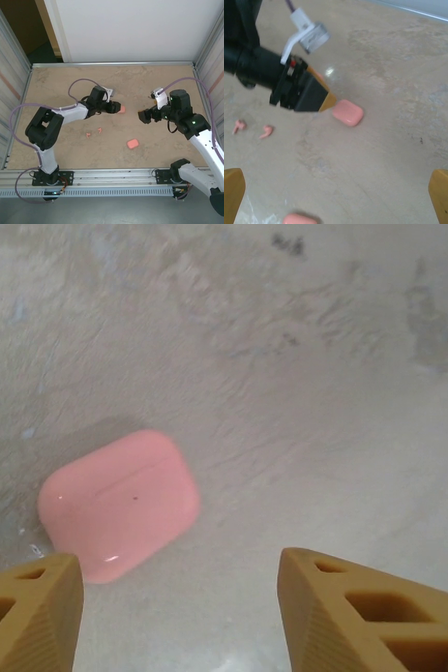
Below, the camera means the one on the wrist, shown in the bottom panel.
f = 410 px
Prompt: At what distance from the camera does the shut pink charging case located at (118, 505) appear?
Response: Roughly 145mm from the viewpoint.

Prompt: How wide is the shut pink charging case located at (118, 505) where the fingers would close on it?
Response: About 59mm across.

